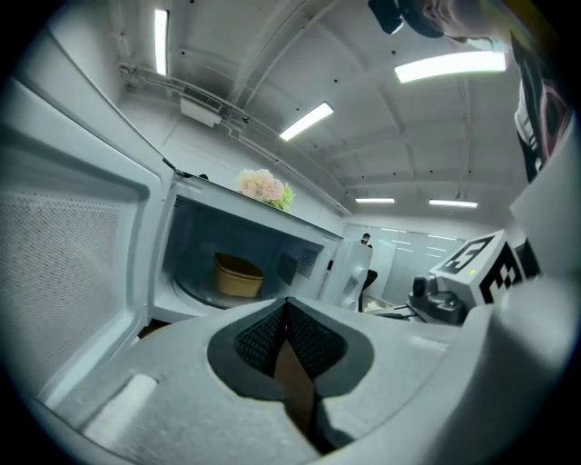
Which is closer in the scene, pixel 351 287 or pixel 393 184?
pixel 351 287

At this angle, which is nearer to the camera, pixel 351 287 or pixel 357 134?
pixel 351 287

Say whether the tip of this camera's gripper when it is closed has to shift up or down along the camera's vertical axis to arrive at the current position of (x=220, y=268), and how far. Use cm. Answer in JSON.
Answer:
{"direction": "down", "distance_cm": 2.9}

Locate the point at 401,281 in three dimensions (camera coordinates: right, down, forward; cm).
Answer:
(348.6, 156.5, 340.6)

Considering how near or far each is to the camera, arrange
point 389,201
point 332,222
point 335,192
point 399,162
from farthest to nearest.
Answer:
point 332,222 > point 335,192 > point 389,201 > point 399,162

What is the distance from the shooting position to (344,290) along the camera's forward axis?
0.919 feet

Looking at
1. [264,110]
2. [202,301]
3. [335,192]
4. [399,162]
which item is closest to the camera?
[202,301]

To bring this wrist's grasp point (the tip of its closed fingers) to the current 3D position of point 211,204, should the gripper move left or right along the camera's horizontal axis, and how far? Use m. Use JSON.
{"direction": "left", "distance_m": 0.121}

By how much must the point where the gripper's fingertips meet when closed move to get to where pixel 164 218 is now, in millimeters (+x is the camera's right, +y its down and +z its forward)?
(-179, -70, 40)

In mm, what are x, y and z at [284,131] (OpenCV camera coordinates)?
(-83, -1868, 2244)

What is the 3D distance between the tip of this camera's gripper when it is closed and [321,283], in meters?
0.20

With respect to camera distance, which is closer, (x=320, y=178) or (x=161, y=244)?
(x=161, y=244)

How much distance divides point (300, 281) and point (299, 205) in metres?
4.09

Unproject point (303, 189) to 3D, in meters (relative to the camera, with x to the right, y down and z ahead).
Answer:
(0.469, -1.332, 4.293)

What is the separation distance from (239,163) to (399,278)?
5.69 metres

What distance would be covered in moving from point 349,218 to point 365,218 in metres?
0.66

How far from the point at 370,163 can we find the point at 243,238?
169.46 inches

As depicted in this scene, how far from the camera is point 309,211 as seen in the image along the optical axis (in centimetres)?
453.0

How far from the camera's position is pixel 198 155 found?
257.2 centimetres

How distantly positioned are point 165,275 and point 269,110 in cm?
370.9

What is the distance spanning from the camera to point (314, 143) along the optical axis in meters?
3.36

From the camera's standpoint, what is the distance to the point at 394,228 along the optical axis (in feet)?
13.19

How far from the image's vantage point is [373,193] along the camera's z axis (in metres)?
4.50

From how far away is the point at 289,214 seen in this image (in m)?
0.24

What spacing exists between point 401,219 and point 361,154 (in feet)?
8.54

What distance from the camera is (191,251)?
38.3 centimetres

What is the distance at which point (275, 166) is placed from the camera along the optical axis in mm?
3644
